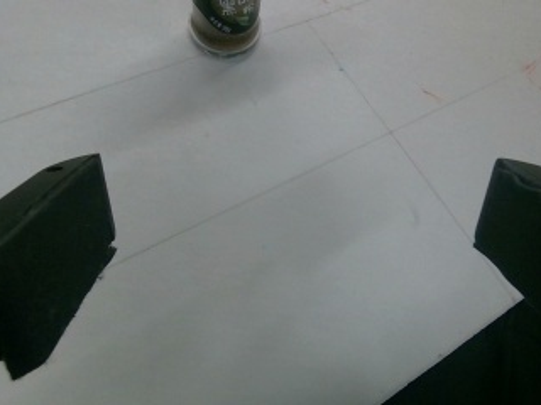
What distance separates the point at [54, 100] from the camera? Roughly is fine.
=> Roughly 19 centimeters
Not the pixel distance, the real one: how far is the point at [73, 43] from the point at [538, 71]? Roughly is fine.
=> Roughly 29 centimeters
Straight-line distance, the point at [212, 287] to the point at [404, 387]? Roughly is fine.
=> Roughly 9 centimeters
